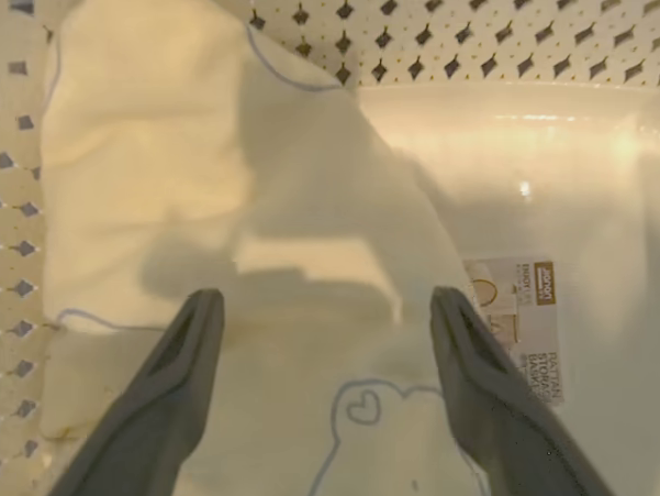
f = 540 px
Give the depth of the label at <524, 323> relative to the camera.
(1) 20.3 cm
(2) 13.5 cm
1
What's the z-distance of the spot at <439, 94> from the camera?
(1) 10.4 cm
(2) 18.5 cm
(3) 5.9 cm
2
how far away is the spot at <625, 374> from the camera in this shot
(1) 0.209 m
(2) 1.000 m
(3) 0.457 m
1
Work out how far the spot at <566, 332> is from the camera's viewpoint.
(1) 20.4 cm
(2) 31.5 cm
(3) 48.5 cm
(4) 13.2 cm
1
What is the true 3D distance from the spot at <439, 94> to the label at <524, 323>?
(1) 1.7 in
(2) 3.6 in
2
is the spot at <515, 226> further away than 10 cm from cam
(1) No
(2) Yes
2
